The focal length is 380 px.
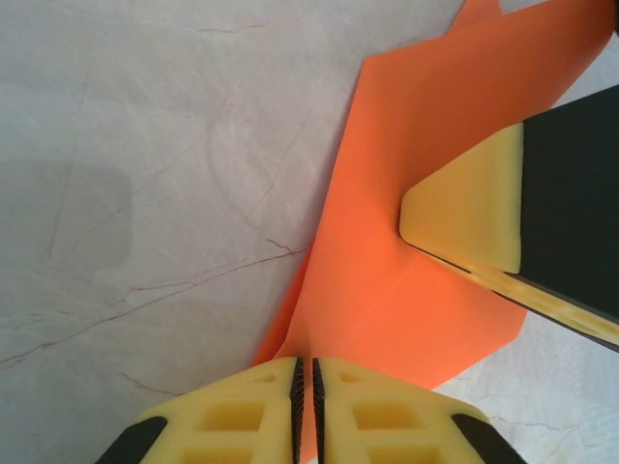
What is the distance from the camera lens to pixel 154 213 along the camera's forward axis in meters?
0.078

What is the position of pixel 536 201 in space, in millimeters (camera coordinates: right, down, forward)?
(50, -7, 80)

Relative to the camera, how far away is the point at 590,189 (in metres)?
0.076

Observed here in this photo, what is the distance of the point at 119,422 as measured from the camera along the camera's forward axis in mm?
75

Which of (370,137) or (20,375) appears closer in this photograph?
(20,375)

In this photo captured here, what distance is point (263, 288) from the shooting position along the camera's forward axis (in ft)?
0.301

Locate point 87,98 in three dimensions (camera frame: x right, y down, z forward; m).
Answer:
(-0.040, -0.025, 0.070)

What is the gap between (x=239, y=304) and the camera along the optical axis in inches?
3.49

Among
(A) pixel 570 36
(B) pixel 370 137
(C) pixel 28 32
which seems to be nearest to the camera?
(C) pixel 28 32

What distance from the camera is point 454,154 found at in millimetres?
125

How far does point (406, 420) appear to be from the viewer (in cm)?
6.8

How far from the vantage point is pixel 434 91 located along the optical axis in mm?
119

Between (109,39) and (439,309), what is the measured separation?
0.387 ft

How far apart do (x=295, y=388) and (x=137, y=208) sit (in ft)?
0.156

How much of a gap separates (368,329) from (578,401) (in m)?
0.158

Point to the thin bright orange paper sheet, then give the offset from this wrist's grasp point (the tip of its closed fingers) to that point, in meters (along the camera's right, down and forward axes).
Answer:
(387, 290), offset (0.024, -0.018, 0.021)

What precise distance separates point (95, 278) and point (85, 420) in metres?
0.027

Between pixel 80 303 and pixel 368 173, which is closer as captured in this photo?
pixel 80 303
